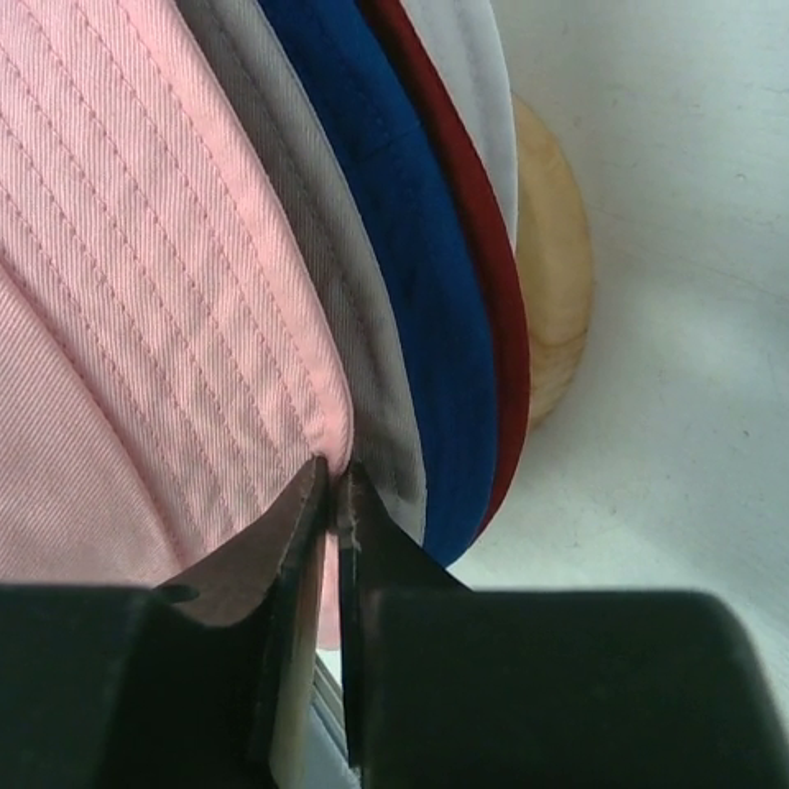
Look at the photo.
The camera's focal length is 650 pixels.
**Question:** The gripper tips — how far from the blue hat @ (403, 263) in centimeters?
**Answer:** It's 5 cm.

**Question:** Find the distance between the wooden stand @ (553, 247) and the camera. Use centimeters.
**Answer:** Approximately 20 cm.

